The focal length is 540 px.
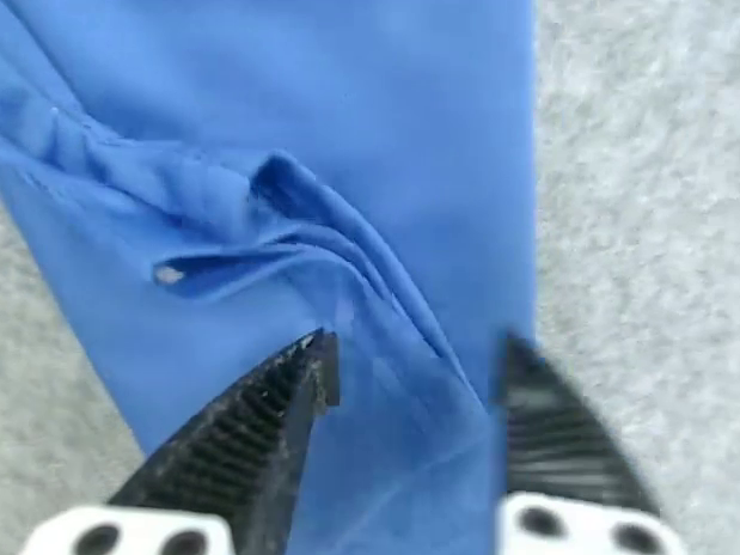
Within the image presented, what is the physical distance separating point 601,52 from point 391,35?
5.6 cm

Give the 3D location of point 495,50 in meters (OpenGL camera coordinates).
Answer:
(0.030, 0.055, -0.130)

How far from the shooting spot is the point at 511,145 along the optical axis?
5.41 inches

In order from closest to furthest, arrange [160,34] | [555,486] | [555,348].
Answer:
[555,486]
[160,34]
[555,348]

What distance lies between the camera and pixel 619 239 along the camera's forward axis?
0.159 metres

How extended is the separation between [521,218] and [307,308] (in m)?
0.062

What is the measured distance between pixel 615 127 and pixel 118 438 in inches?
6.55

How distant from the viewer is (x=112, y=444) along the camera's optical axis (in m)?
0.162

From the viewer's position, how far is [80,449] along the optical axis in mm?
161

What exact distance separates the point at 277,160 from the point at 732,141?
127 mm

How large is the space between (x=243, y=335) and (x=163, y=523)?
2.82 inches

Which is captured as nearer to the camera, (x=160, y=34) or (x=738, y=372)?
(x=160, y=34)

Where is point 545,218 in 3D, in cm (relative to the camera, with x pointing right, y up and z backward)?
(5.0, 1.7, -15.3)

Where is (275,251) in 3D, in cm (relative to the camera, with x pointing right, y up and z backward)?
(-2.3, 0.6, -13.4)

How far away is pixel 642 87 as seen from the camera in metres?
0.141

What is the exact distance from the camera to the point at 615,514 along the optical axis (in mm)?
74

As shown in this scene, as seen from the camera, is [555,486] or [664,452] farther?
[664,452]

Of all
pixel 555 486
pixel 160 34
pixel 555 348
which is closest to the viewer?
pixel 555 486

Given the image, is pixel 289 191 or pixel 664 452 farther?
pixel 664 452

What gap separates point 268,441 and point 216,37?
0.286 feet

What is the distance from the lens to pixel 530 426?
0.311ft

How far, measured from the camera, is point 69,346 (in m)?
0.148

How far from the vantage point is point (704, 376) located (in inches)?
7.30
